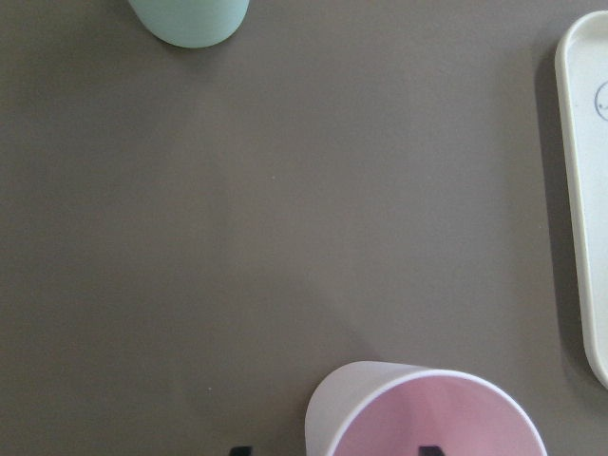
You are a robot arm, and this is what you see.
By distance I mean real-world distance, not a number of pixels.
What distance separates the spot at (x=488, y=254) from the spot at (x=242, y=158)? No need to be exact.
It's about 138 mm.
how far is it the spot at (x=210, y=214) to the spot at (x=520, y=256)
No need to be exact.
164 mm
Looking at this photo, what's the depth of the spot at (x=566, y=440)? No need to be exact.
Around 227 mm.
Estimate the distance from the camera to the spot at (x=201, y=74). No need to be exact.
222 mm, roughly.
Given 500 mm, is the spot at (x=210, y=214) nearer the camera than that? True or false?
True
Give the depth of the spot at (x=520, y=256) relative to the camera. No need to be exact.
The depth is 237 mm.
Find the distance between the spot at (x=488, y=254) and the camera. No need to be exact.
Approximately 234 mm.
